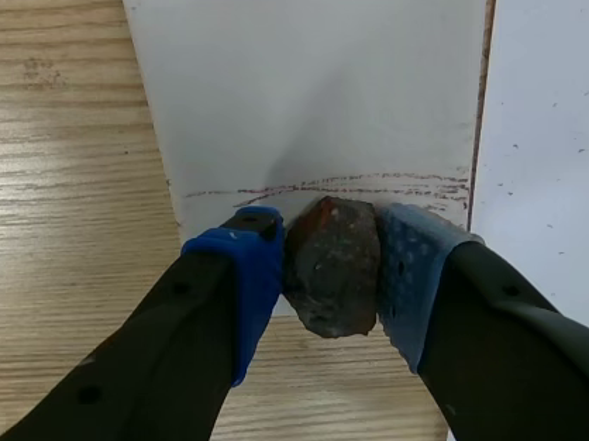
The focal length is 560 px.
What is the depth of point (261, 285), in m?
0.123
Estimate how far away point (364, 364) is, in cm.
15.9
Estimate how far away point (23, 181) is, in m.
0.129
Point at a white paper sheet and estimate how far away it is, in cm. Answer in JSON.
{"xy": [306, 20], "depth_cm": 10.0}
